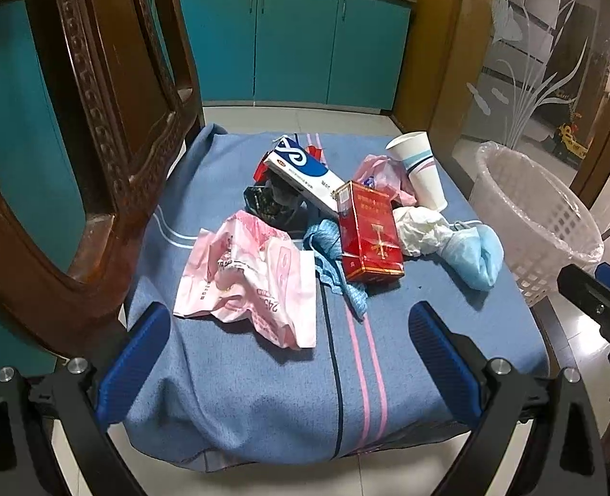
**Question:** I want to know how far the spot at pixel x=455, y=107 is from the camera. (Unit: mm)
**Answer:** 1041 mm

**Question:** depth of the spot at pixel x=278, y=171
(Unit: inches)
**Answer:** 10.1 in

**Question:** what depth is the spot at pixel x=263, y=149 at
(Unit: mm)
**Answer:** 426 mm

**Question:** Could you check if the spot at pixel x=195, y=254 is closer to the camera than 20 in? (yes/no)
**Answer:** yes

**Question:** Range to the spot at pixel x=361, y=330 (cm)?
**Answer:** 24.4 cm

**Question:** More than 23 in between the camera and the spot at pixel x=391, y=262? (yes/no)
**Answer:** no

